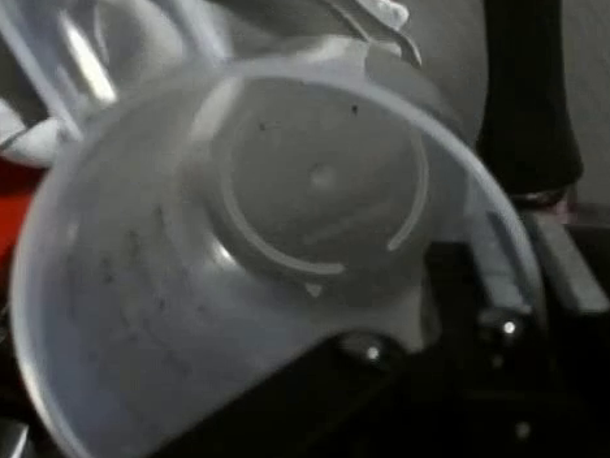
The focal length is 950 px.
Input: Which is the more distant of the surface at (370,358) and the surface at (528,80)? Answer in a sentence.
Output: The surface at (528,80) lies farther out.
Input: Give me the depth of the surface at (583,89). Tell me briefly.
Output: Maybe 15.6 inches.
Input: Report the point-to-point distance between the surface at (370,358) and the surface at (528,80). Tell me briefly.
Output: Straight line: 8.5 inches.
